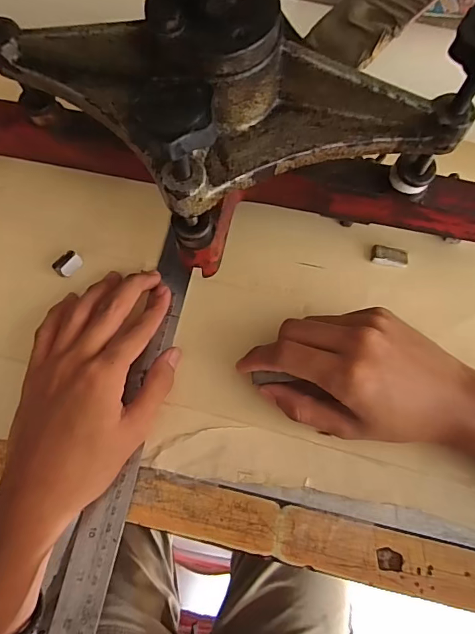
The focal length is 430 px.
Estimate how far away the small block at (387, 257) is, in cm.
32.1
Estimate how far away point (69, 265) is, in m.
0.31
